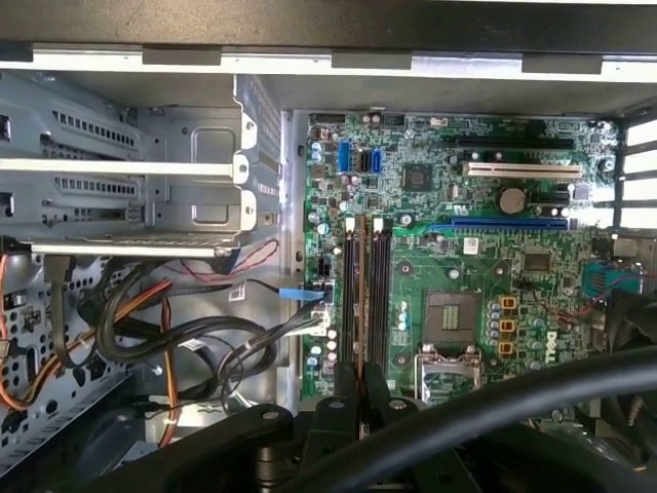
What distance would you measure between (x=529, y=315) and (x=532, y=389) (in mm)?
281

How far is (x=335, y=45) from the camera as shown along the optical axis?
15.7 centimetres

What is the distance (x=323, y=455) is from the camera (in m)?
0.088

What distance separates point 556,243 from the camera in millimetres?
322

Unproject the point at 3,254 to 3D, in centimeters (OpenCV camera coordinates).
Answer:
(-15.3, 0.2, 18.9)

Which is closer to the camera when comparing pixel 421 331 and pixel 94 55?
pixel 94 55

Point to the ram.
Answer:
(359,298)

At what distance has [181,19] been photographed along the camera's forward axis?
0.156m

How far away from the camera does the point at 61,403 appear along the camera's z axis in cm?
25.9

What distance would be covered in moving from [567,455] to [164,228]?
1.036 feet

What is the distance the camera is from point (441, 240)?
1.050 ft

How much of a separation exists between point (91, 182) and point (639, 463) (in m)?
0.394

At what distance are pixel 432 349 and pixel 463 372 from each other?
3.0 centimetres

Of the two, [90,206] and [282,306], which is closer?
[90,206]

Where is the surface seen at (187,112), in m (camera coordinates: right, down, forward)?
(-0.114, -0.111, 0.325)

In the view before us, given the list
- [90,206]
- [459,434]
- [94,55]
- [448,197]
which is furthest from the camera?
[448,197]

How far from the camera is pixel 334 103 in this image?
29.1 centimetres

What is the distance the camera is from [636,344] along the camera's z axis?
252 mm
